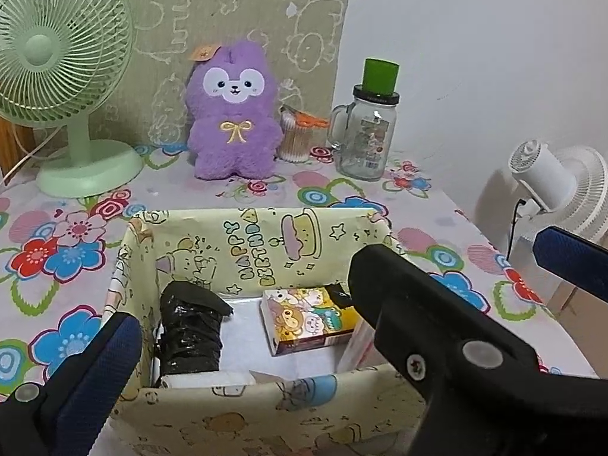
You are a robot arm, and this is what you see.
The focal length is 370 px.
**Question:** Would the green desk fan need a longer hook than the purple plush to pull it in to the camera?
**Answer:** no

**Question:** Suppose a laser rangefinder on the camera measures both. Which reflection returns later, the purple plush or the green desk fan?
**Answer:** the purple plush

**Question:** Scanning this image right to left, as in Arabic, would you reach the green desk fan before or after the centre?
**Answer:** after

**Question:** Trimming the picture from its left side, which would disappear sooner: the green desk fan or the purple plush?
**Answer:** the green desk fan

